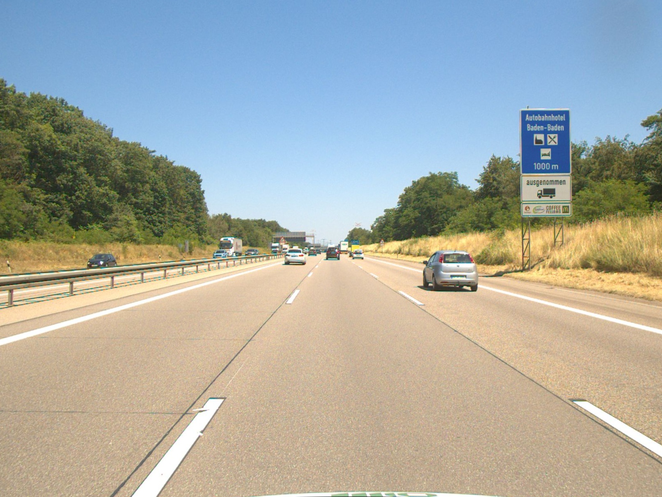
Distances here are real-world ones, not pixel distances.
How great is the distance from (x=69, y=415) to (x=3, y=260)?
5920cm

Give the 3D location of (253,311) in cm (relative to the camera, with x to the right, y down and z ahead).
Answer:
(-184, 144, 1600)

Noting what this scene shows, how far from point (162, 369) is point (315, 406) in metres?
2.70

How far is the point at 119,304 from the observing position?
17791mm

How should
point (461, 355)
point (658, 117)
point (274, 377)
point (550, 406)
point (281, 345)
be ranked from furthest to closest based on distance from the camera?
point (658, 117), point (281, 345), point (461, 355), point (274, 377), point (550, 406)

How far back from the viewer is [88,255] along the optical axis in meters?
80.5

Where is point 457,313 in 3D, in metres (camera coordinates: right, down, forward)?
(3.04, 1.49, 15.95)

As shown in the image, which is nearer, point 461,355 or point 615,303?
point 461,355

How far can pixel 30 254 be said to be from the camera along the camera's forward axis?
65.5 m

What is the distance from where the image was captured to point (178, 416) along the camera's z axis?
6189mm

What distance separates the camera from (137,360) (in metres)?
9.06

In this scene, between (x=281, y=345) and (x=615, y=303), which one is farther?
(x=615, y=303)

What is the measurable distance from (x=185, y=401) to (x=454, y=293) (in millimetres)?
17047

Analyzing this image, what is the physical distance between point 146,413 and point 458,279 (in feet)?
59.5

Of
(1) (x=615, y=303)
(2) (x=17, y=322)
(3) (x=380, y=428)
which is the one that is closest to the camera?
(3) (x=380, y=428)

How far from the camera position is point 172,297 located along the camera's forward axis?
20103mm

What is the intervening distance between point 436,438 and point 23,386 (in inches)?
185

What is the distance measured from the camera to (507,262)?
44760mm

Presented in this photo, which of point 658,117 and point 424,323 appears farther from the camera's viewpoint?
point 658,117

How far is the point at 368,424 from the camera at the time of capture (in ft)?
19.6

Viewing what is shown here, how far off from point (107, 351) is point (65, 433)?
14.2 ft

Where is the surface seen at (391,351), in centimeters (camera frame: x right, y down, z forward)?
(91, 149, 1012)

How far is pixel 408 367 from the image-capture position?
8654 mm
